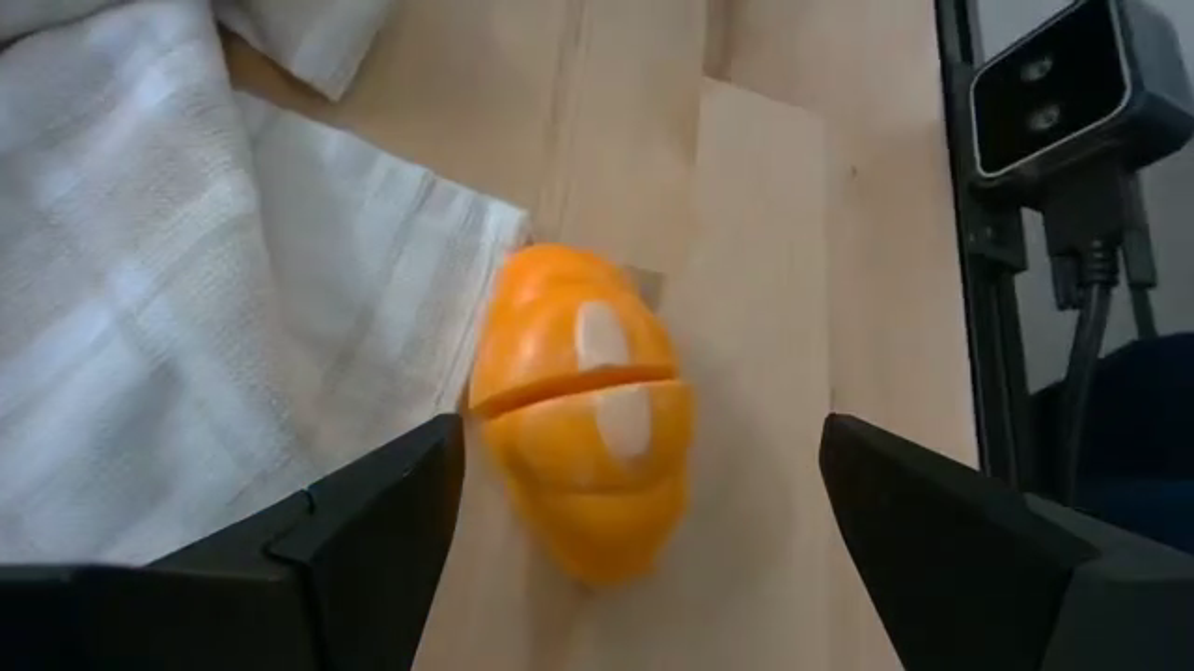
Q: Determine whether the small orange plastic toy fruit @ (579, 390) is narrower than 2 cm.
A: no
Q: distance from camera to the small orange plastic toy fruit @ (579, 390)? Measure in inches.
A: That's 4.4 in.
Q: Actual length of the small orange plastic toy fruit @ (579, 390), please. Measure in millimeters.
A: About 72 mm, I think.
